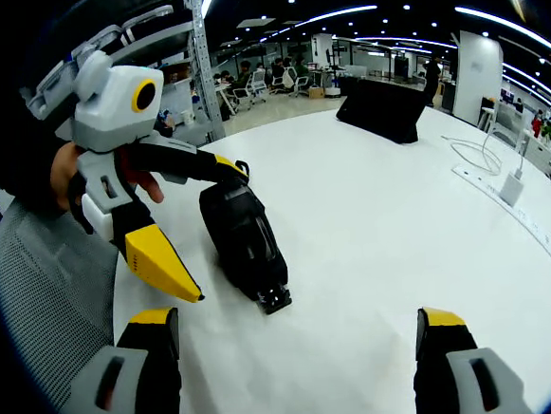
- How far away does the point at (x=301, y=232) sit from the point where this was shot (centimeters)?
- It's about 21.8cm away.
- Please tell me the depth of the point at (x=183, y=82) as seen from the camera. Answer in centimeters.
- The camera is 92.4cm from the point at (x=183, y=82).
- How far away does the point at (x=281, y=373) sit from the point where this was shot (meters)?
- It's 0.111m away.
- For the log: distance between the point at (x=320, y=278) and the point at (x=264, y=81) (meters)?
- ~5.241m
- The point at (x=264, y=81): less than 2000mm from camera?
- No
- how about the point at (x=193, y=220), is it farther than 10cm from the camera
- Yes
